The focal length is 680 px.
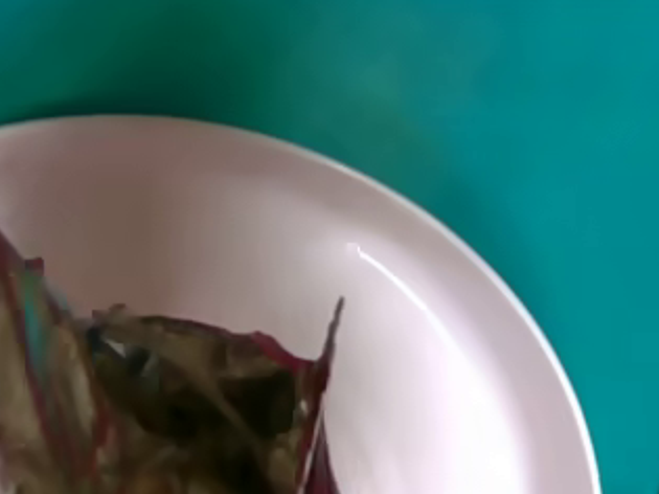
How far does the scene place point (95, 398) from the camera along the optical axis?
77mm

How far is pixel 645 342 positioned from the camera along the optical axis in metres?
0.153

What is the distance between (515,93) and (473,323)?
0.047 m

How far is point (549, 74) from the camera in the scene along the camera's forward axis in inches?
5.52

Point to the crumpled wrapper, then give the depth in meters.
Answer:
(149, 455), 0.073 meters

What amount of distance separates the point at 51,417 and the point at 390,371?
0.076 m

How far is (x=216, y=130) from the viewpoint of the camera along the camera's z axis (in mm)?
117

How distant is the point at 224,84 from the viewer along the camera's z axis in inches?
5.25

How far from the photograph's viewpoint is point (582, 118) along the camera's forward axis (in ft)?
0.468

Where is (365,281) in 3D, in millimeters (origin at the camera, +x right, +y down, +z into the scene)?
(7, 7, 133)

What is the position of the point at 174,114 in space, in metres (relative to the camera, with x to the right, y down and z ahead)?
(-0.030, -0.026, 0.133)

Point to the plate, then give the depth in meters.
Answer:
(461, 390), 0.137 meters

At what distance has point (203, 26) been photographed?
0.131 metres

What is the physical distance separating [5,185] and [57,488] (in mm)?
68

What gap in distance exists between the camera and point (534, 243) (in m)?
0.146

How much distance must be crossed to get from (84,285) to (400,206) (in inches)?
2.45
